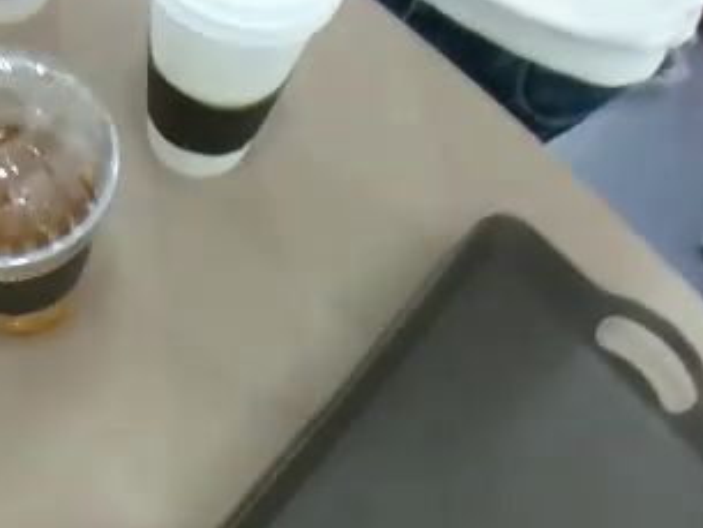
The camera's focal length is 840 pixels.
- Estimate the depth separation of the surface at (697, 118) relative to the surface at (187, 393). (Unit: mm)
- The depth of the surface at (697, 118) minus the depth of the surface at (187, 393) comes out to 1560 mm.
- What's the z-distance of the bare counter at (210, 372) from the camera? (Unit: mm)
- From where the picture was taken, the bare counter at (210, 372) is about 439 mm away.
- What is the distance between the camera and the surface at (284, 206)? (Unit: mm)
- The surface at (284, 206) lies at roughly 489 mm from the camera.
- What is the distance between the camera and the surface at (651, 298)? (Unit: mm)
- The camera sees the surface at (651, 298) at a depth of 550 mm.
